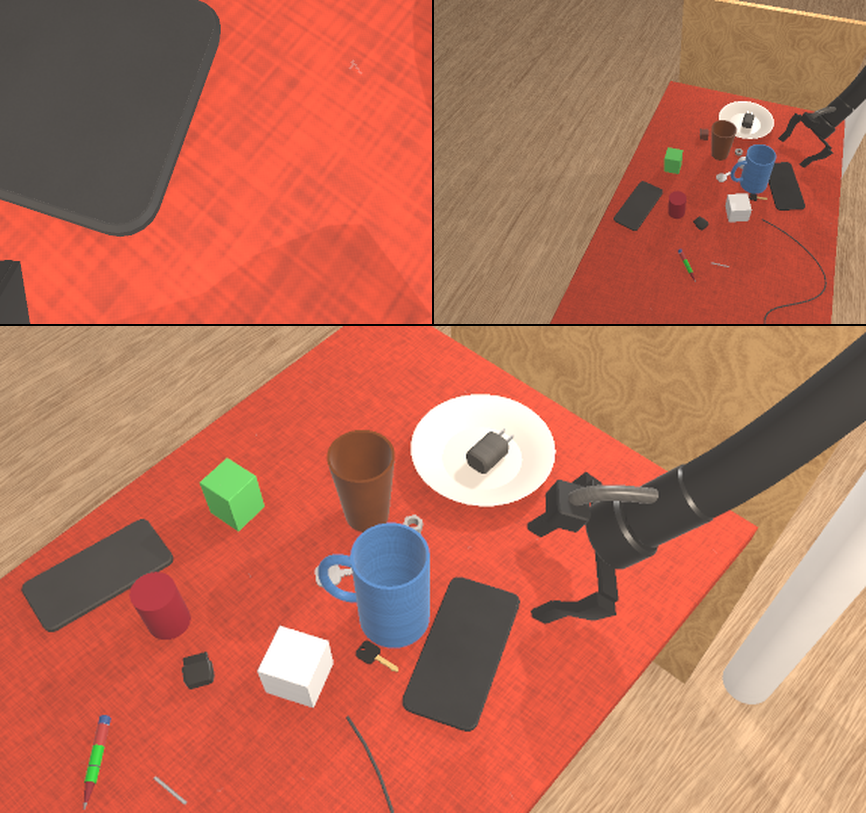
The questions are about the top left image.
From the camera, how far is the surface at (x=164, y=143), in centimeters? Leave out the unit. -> 13.0
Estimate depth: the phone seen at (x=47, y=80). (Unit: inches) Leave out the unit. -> 5.3
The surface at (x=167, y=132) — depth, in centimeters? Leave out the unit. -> 13.1
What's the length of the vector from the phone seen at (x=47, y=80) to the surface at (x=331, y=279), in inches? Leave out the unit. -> 3.7
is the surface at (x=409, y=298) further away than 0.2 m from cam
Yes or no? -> no
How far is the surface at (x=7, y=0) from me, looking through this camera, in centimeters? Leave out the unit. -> 14.4
